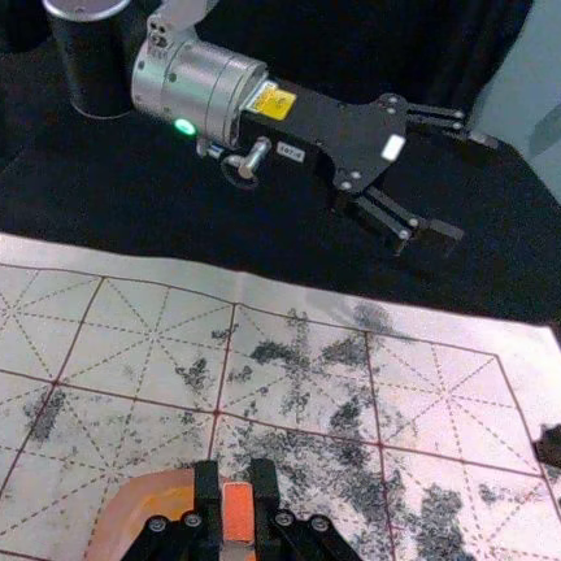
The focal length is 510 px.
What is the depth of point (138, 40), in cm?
32.0
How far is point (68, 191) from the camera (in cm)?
47.1
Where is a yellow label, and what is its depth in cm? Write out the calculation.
Position in the image: (274, 103)
Edge pixels: (257, 93), (289, 110)
Apparent size = √((289 - 257)² + (110 - 93)²) = 36 px
True size ≈ 2.3 cm
Depth = focal length · true size / apparent size = 510 · 2.3 / 36 = 32.6 cm
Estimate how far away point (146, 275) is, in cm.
39.1
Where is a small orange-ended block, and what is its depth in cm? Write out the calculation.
Position in the image: (236, 494)
Edge pixels: (238, 482), (238, 540)
Apparent size = 540 - 482 = 58 px
True size ≈ 1.7 cm
Depth = focal length · true size / apparent size = 510 · 1.7 / 58 = 14.9 cm
